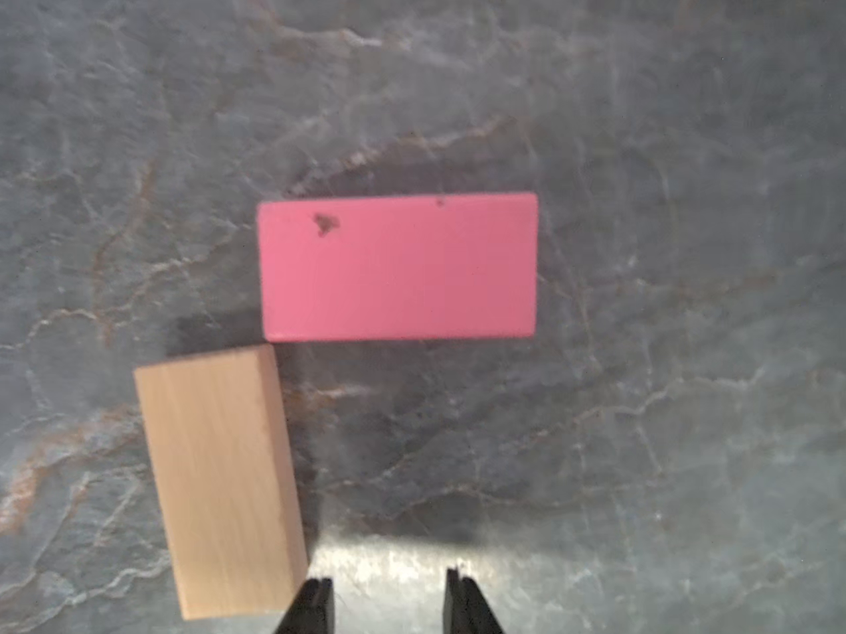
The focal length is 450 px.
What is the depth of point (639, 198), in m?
0.108
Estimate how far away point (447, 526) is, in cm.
11.9
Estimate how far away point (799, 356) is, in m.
0.111
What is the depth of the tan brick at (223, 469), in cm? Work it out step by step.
Actual span ≈ 6.0 cm
Edge pixels: (203, 354), (250, 615)
Span in the image = sqrt((250 - 203)^2 + (615 - 354)^2) = 265 px
Distance = focal length * actual span / span in the image = 450 * 6.0 / 265 = 10.2 cm
